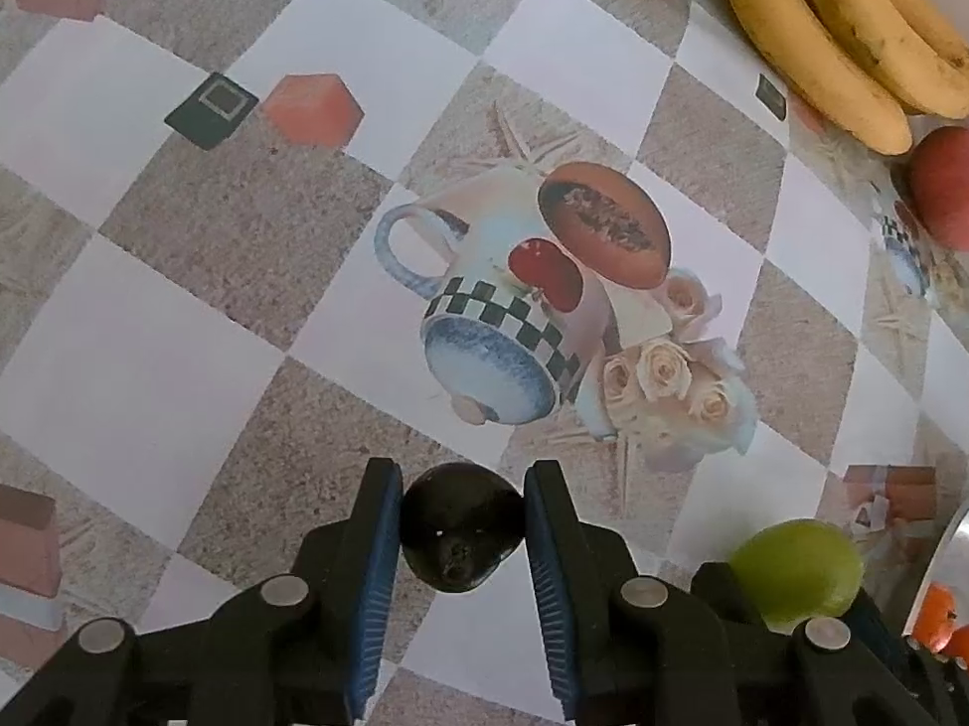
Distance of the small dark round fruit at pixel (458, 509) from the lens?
The depth is 11 cm.
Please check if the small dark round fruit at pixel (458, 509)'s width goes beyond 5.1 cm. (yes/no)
No
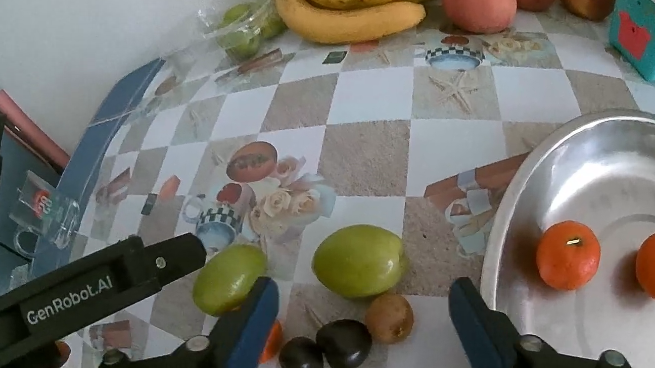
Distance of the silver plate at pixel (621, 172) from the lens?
The depth is 15 cm.
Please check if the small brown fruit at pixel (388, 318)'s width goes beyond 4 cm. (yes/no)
No
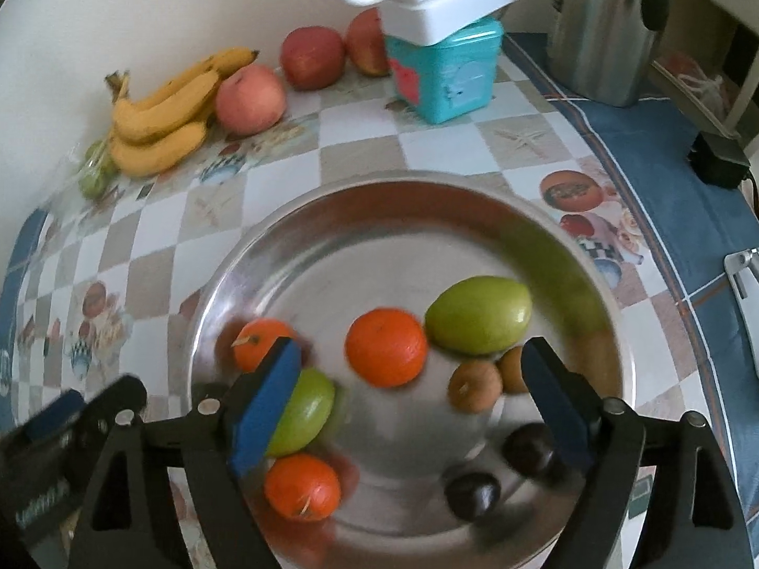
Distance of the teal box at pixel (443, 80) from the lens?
The depth is 21 cm.
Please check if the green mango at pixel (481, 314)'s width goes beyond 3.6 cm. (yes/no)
Yes
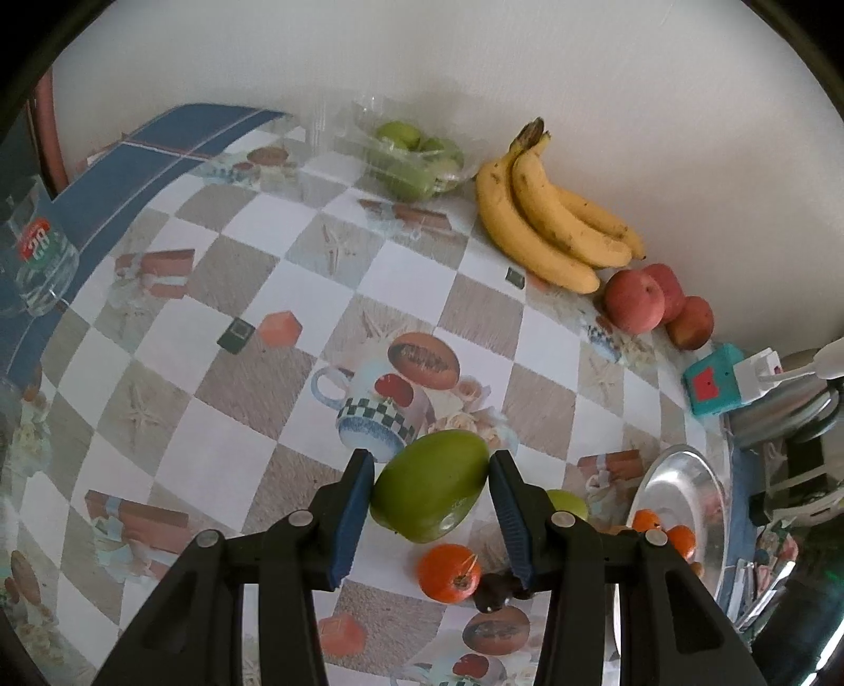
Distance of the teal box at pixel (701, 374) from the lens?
The depth is 31 cm.
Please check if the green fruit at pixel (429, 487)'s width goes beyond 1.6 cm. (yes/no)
Yes
